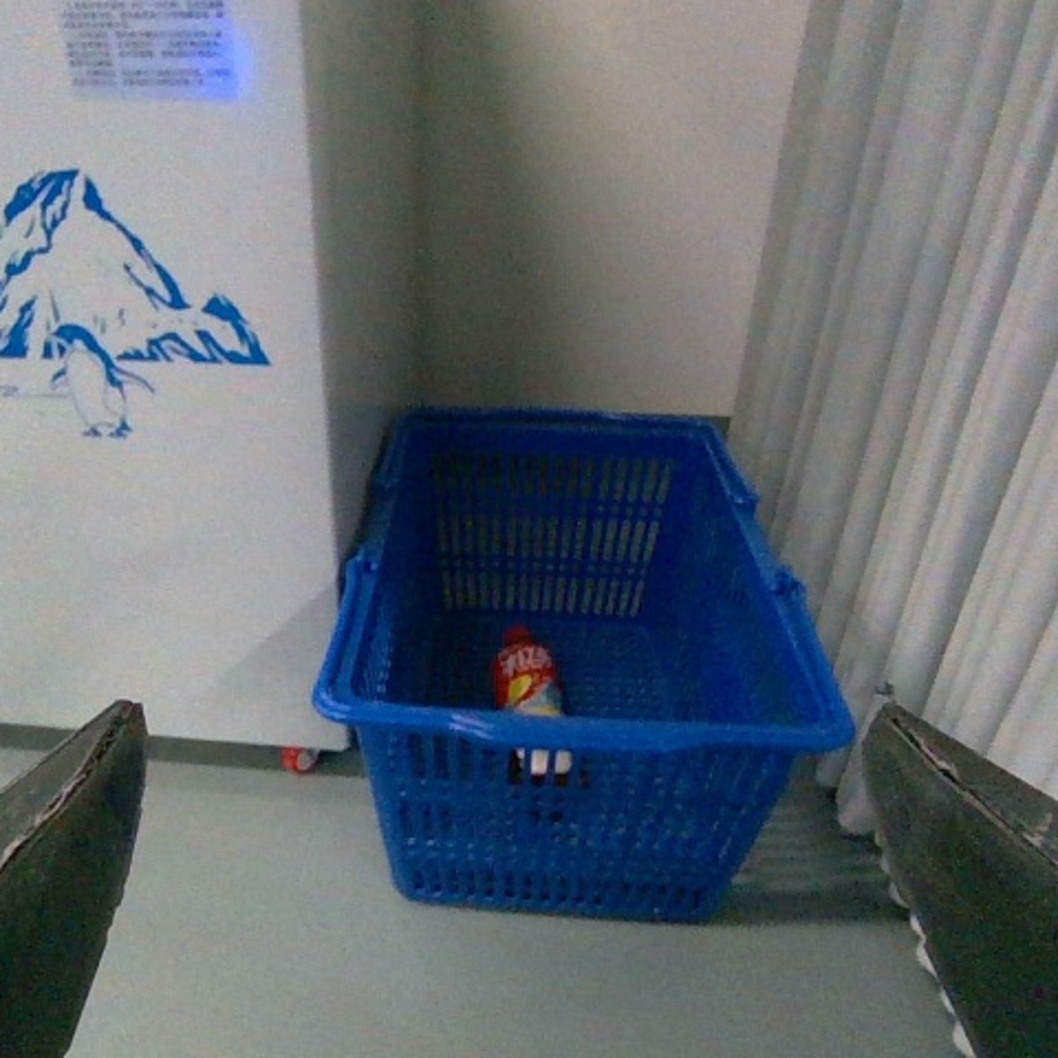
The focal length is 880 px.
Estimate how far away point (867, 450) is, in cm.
75.8
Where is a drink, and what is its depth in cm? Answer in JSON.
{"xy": [530, 673], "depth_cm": 83.6}
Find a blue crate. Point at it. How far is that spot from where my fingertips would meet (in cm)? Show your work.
Where the fingertips would meet: at (495, 736), depth ~ 10.0 cm
Blue crate: at (591, 827), depth ~ 65.0 cm
Ahead = object depth - fingertip depth = 65.0 - 10.0 = 55.0 cm
Right of the fingertips ~ 11.5 cm
Down from the fingertips ~ 19.1 cm
Distance = sqrt(ahead**2 + right**2 + down**2) = sqrt(55.0**2 + 11.5**2 + 19.1**2) = 59.3 cm
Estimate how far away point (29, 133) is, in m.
0.515
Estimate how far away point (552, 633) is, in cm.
95.4
